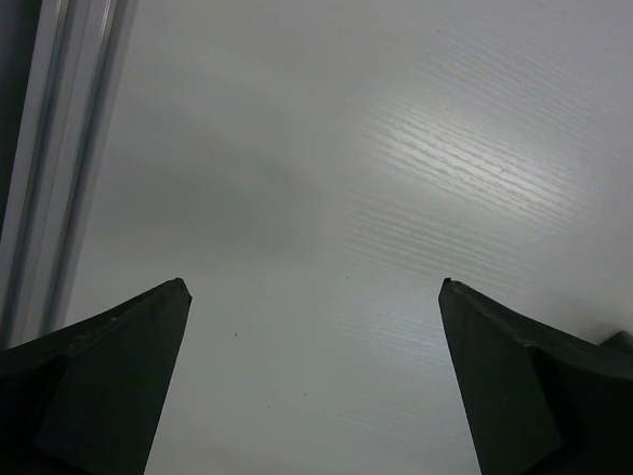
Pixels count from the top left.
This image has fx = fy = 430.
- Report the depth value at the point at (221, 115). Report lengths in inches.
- 9.7in
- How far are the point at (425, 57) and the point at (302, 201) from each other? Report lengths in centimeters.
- 11.1cm
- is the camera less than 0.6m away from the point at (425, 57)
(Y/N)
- Y
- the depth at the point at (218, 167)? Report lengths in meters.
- 0.255m
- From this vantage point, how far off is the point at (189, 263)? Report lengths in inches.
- 10.7in
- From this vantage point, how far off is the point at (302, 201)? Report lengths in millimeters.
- 265mm
